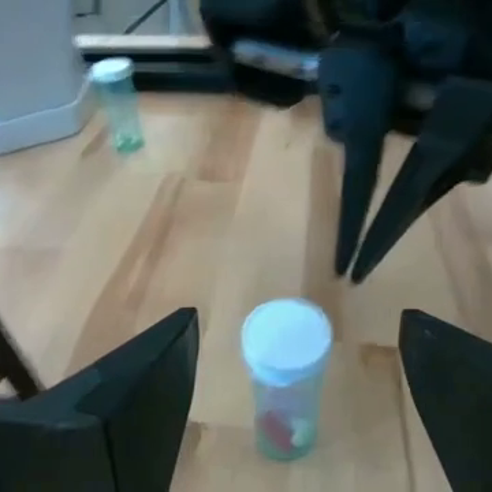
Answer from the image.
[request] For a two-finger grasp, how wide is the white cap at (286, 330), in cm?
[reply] Roughly 2.6 cm
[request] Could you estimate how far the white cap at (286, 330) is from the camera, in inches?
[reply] Roughly 5.1 in
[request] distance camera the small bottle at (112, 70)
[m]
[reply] Roughly 0.305 m
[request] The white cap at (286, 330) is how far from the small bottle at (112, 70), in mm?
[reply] Roughly 254 mm
